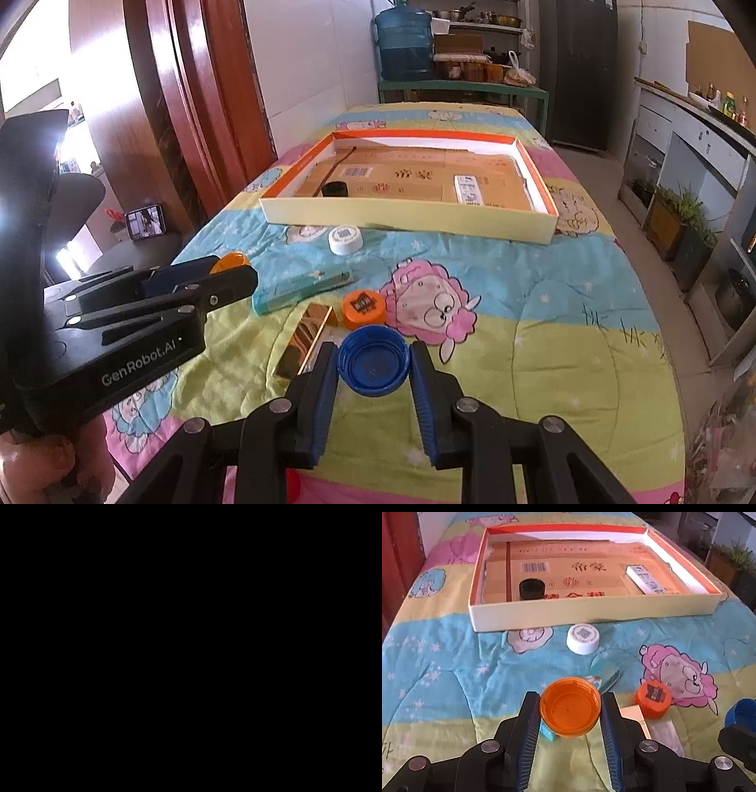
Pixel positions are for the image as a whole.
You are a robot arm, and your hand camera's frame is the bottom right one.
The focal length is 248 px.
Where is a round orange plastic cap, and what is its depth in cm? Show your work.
Location: (570, 707)
Opposite edges: (570, 676), (570, 737)
Span in pixels = 737 - 676 = 61 px
Actual span ≈ 3.1 cm
Distance from the camera = focal length × actual span / span in pixels = 248 × 3.1 / 61 = 12.6 cm
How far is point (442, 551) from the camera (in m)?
0.38
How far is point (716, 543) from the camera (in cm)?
135.0
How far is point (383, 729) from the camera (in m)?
0.15
